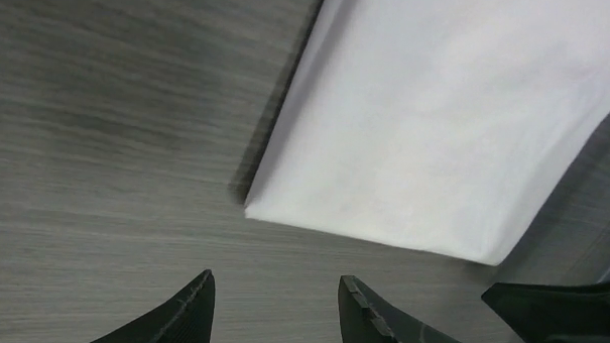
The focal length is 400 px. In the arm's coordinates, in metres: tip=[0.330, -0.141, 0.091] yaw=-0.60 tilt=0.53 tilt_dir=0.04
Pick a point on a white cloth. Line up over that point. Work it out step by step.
White cloth: at (443, 105)
Going straight down, the gripper lands at: (219, 194)
Error right in the picture ≈ 0.131 m
Error up in the picture ≈ 0.035 m
Picture right, in the arm's axes = (cos(yaw), sin(yaw)) = (cos(-0.60), sin(-0.60)) = (0.825, -0.565)
Picture up, in the arm's axes = (-sin(yaw), cos(yaw)) = (0.565, 0.825)
Move = error right × picture right + error up × picture up = 0.131 × (0.825, -0.565) + 0.035 × (0.565, 0.825) = (0.128, -0.045) m
New position = tip + move = (0.330, -0.141) + (0.128, -0.045) = (0.458, -0.186) m
Distance to move = √(0.128² + (-0.045)²) = 0.136 m
Lined up before the move (within 0.02 m)? 0.136 ≥ 0.02, so no
